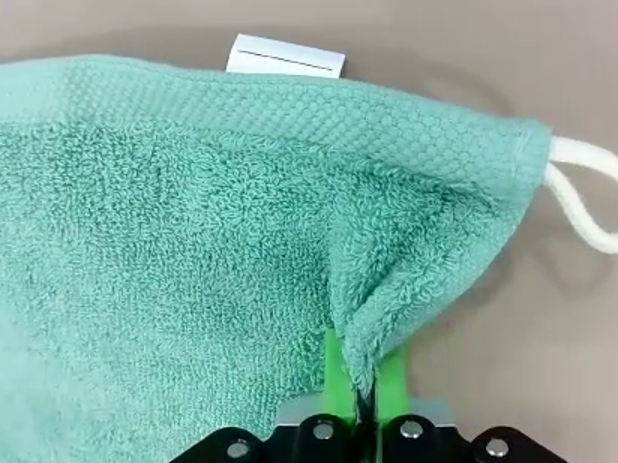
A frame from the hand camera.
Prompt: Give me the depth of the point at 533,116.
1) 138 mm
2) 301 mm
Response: 1

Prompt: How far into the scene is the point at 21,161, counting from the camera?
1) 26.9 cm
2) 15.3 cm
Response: 2

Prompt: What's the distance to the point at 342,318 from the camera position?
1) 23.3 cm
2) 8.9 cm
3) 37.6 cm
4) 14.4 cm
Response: 4

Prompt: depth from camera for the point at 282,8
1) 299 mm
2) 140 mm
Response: 2

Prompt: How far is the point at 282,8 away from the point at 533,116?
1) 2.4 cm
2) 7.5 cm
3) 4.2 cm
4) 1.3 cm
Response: 2

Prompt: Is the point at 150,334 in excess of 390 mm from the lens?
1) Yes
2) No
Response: 2

